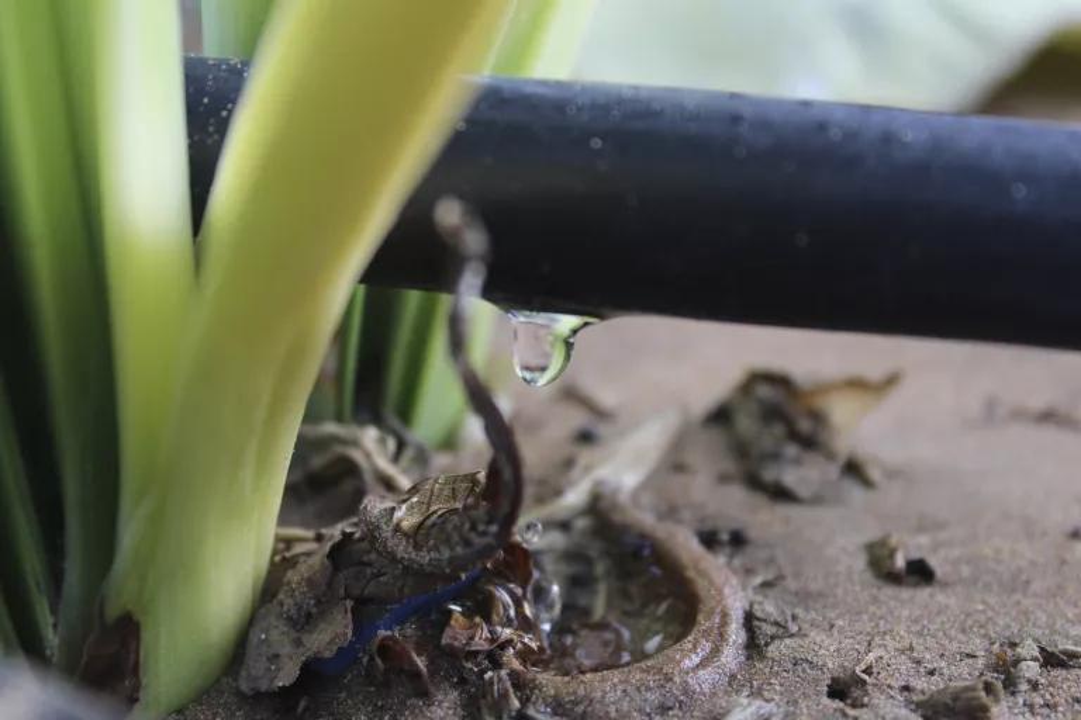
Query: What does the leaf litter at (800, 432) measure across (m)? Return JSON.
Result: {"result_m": 0.013}
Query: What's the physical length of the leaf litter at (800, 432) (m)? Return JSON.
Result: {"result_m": 0.020}
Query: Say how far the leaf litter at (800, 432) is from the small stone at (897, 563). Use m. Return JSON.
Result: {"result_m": 0.033}
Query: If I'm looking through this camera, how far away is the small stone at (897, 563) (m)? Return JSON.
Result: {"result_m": 0.149}
